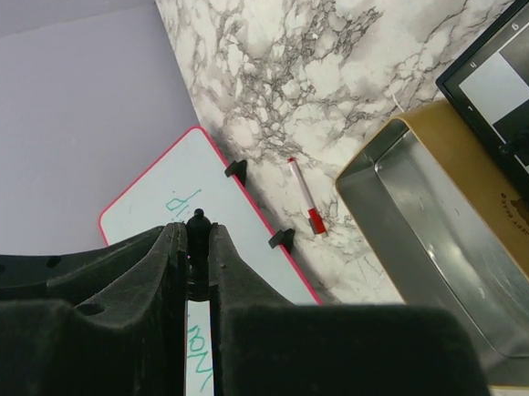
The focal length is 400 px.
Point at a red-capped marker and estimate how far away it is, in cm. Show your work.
Pixel: (316, 220)
Edges: (289, 158), (321, 233)
Apparent size = √((321 − 289)² + (233 − 158)²) = 82 px
Physical size ≈ 10.6 cm
Distance = focal length × physical size ÷ apparent size = 400 × 10.6 ÷ 82 = 51.7 cm
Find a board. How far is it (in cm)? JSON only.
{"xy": [520, 84], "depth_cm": 22.2}
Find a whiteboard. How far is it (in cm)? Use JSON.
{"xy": [184, 184], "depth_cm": 72.6}
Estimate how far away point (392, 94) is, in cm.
33.2
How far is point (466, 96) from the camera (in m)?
0.255
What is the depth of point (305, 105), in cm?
45.7
